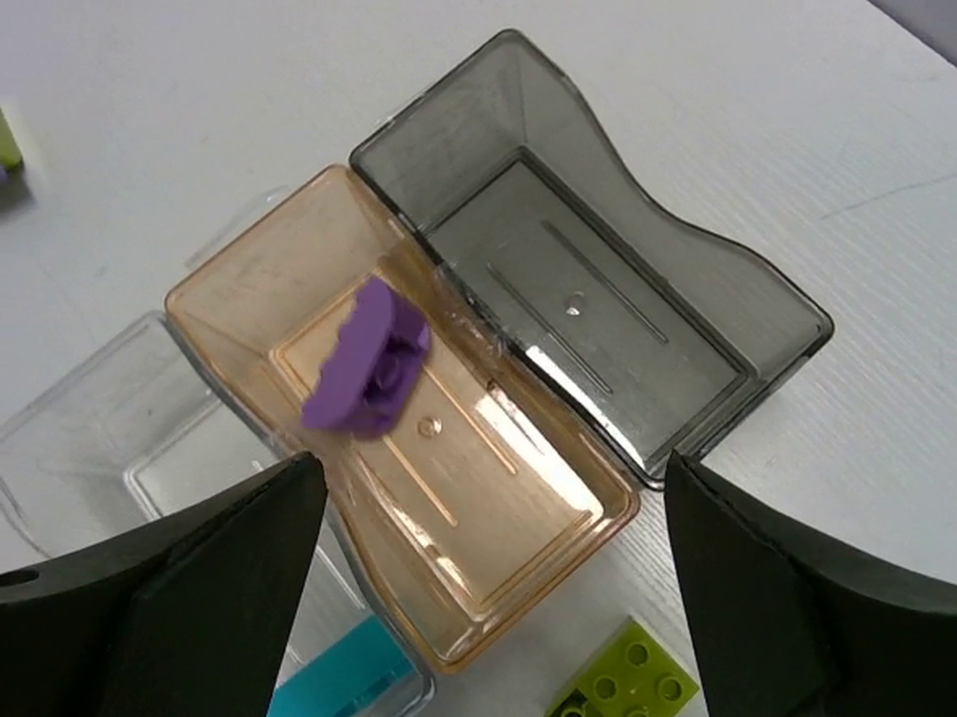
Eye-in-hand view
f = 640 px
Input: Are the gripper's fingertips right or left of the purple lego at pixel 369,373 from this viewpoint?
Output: right
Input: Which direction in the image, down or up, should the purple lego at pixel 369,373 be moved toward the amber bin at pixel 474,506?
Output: down
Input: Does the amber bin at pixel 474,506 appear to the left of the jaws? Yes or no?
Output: yes
